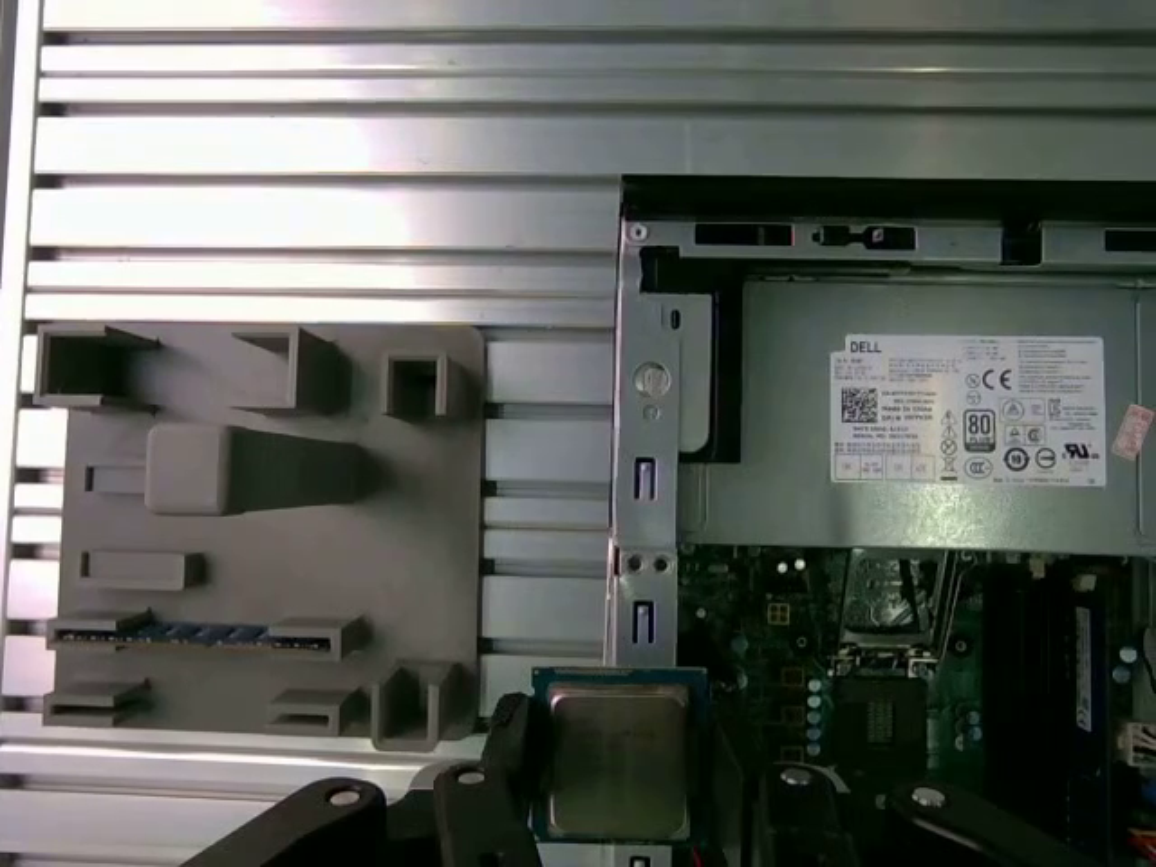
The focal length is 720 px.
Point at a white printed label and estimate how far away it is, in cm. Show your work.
Pixel: (961, 410)
Edges: (831, 410), (1104, 410)
Span in the image = 1104 − 831 = 273 px
Real span ≈ 7.7 cm
Depth = focal length × real span / span in the image = 720 × 7.7 / 273 = 20.3 cm
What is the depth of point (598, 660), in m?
0.359
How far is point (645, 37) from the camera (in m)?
0.372
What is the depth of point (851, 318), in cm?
20.4
